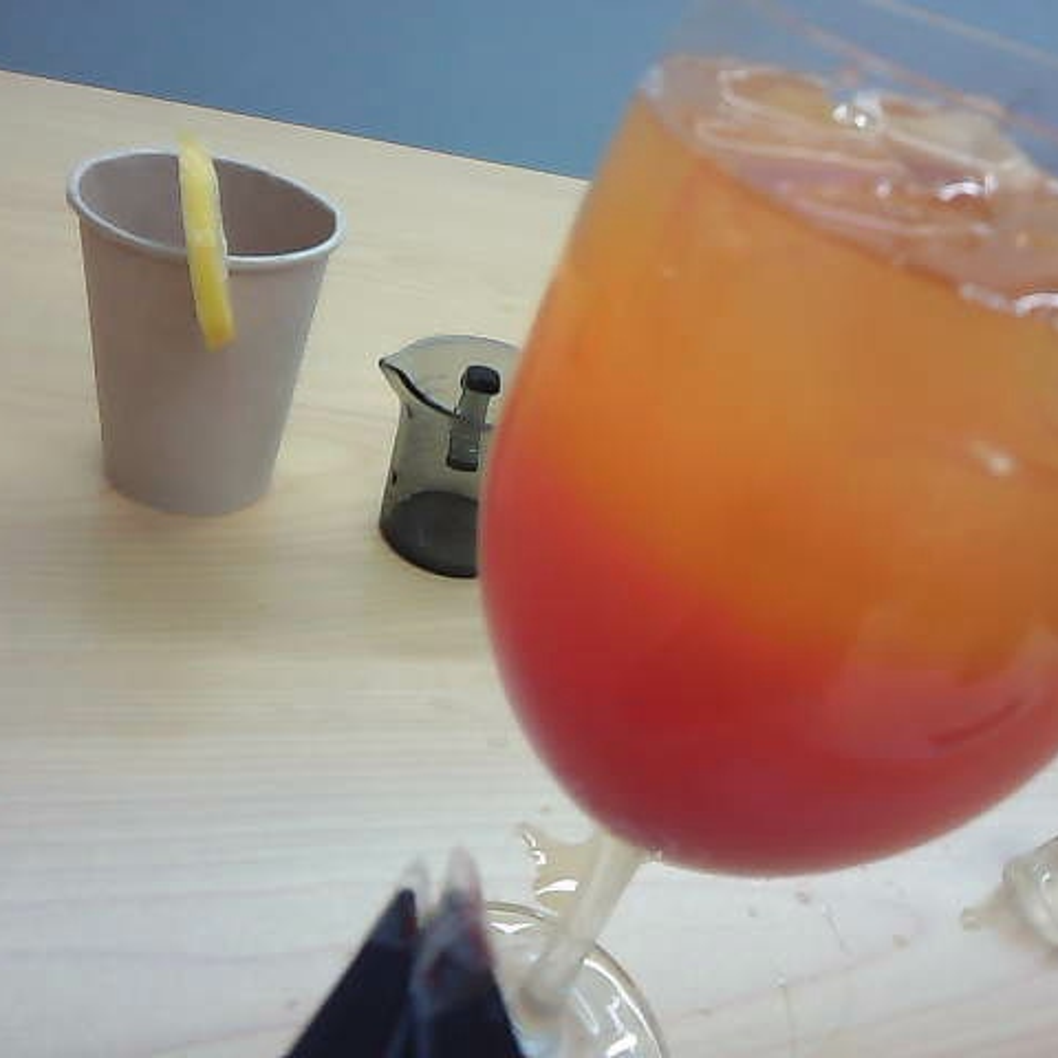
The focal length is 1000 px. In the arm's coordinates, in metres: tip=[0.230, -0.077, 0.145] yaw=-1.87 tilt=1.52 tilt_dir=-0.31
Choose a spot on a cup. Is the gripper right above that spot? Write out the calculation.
Cup: pixel (192, 417)
Spot straight below the gripper: below the picture
Gap right in the picture: about -0.078 m
Gap up in the picture: about 0.206 m
Picture right, in the arm's axes = (cos(yaw), sin(yaw)) = (cos(-1.87), sin(-1.87)) = (-0.295, -0.956)
Picture up, in the arm's axes = (-sin(yaw), cos(yaw)) = (0.956, -0.295)
Move = gap right * picture right + gap up * picture up = -0.078 * (-0.295, -0.956) + 0.206 * (0.956, -0.295) = (0.220, 0.014) m
New position = tip + move = (0.230, -0.077) + (0.220, 0.014) = (0.450, -0.063) m
Length of the move = sqrt(0.220^2 + 0.014^2) = 0.220 m
Lined up (within 0.02 m)? 0.220 >= 0.02, so no
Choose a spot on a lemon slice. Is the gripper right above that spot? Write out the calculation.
Lemon slice: pixel (203, 225)
Spot straight below the gripper: below the picture
Gap right in the picture: about -0.069 m
Gap up in the picture: about 0.173 m
Picture right, in the arm's axes = (cos(yaw), sin(yaw)) = (cos(-1.87), sin(-1.87)) = (-0.295, -0.956)
Picture up, in the arm's axes = (-sin(yaw), cos(yaw)) = (0.956, -0.295)
Move = gap right * picture right + gap up * picture up = -0.069 * (-0.295, -0.956) + 0.173 * (0.956, -0.295) = (0.186, 0.015) m
New position = tip + move = (0.230, -0.077) + (0.186, 0.015) = (0.416, -0.062) m
Length of the move = sqrt(0.186^2 + 0.015^2) = 0.187 m
Lined up (within 0.02 m)? 0.187 >= 0.02, so no
